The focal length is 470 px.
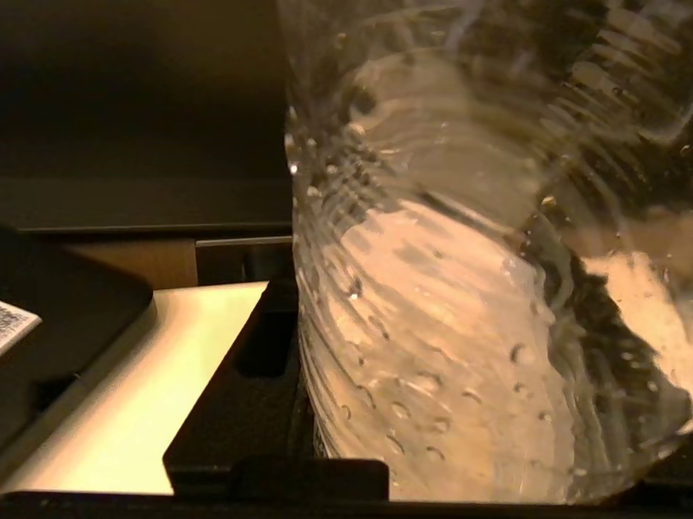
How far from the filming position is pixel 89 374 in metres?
0.170

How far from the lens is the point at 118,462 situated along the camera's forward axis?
168 millimetres

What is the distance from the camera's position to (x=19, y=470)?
0.157m

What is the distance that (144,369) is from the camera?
0.637ft

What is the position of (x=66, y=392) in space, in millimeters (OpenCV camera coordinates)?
(-93, 44, 163)

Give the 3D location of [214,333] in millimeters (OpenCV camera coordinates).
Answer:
(-60, 34, 217)

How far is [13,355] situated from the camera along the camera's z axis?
6.48 inches

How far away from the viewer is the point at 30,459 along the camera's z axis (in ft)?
0.525

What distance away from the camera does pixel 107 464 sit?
167 millimetres

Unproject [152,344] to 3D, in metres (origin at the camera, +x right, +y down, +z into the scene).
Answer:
(-0.081, 0.036, 0.202)

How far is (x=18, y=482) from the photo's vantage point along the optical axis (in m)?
0.155

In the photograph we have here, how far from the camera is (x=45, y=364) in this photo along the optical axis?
0.543ft
